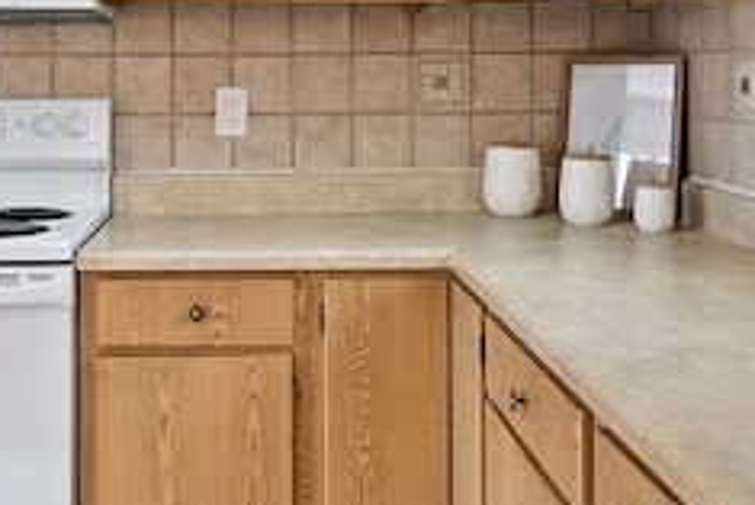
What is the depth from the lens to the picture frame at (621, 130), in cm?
285.5
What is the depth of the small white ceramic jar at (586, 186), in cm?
276.8
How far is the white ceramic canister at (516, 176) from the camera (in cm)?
288.9
